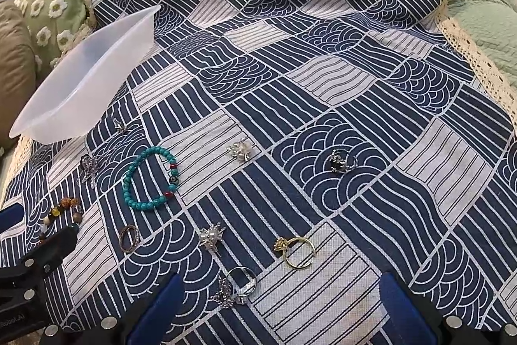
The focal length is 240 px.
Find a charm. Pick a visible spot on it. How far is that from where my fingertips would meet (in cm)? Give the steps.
Where the fingertips would meet: at (282, 269), depth ~ 12.9 cm
Charm: at (209, 236), depth ~ 15.0 cm
Forward = object depth - fingertip depth = 15.0 - 12.9 = 2.1 cm
Right of the fingertips ~ -4.7 cm
Down from the fingertips ~ -1.5 cm
Total distance = sqrt(forward**2 + right**2 + down**2) = sqrt(2.1**2 + (-4.7)**2 + (-1.5)**2) = 5.4 cm
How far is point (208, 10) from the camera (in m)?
0.313
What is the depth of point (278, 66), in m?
0.238
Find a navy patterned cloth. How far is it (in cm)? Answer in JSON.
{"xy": [306, 51], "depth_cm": 24.7}
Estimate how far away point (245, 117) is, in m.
0.205
